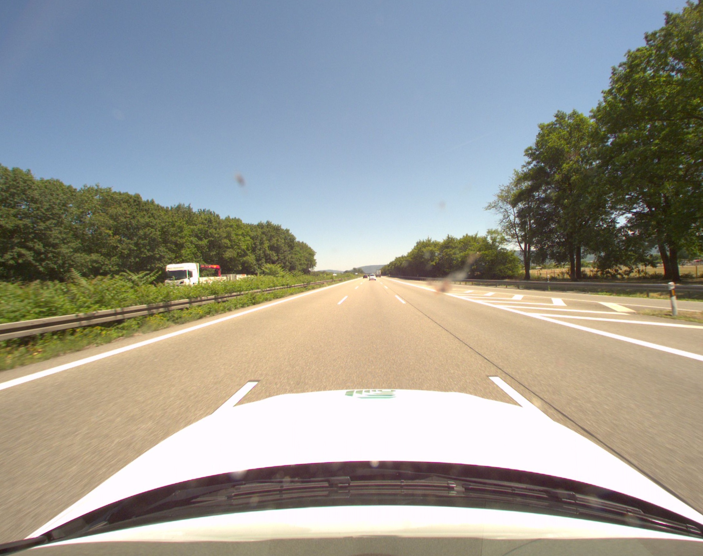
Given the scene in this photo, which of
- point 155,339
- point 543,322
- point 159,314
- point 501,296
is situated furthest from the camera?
point 501,296

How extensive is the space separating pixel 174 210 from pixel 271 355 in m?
73.0

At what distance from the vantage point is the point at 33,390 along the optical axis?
4552 mm

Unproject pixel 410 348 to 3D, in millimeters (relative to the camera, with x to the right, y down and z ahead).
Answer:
(1215, 1410, 6290)

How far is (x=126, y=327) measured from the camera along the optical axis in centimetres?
922

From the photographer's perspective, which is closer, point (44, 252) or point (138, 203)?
point (44, 252)

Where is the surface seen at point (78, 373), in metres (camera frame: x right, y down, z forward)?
(-4.46, 1.53, 5.38)

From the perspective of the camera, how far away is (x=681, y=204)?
20418 millimetres

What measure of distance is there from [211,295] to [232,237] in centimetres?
6760

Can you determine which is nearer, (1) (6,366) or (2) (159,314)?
(1) (6,366)

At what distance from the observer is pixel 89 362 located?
19.5 ft

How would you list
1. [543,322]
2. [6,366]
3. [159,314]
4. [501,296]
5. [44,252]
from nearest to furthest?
[6,366] < [543,322] < [159,314] < [501,296] < [44,252]

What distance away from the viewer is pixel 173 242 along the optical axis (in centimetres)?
6128

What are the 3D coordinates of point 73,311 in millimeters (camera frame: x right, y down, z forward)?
(-6425, 758, 7586)

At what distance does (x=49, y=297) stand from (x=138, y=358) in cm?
311

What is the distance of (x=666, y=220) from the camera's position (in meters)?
23.6

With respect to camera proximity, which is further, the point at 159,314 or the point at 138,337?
the point at 159,314

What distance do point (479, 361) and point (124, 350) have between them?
23.1 feet

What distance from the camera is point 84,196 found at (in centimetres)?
5023

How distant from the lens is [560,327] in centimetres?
809

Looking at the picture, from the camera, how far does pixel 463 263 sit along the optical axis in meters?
61.0

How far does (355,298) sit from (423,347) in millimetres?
13523

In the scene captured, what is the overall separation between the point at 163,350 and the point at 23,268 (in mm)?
53458
